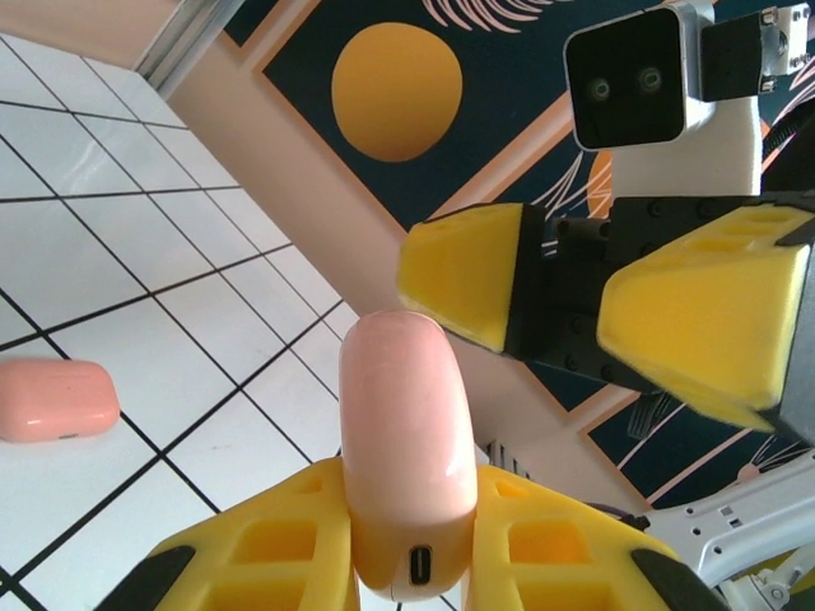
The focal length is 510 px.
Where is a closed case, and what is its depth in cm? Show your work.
Pixel: (405, 434)
Edges: (343, 460), (475, 451)
Size in pixels = sqrt((475 - 343)^2 + (460 - 451)^2) = 132 px
Physical size ≈ 2.0 cm
Distance from the camera = focal length * physical size / size in pixels = 510 * 2.0 / 132 = 7.7 cm
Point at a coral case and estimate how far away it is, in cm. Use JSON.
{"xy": [51, 399], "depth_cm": 25.1}
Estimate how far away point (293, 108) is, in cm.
70.2
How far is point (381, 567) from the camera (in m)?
0.070
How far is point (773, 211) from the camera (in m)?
0.128
